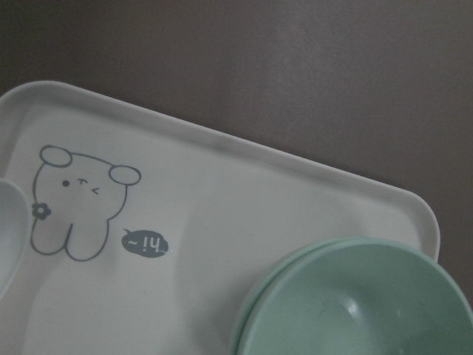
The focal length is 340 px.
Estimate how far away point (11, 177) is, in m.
0.208
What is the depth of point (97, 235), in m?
0.218
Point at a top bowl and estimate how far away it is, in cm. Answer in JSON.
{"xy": [362, 296], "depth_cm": 21.7}
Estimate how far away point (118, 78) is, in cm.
22.9
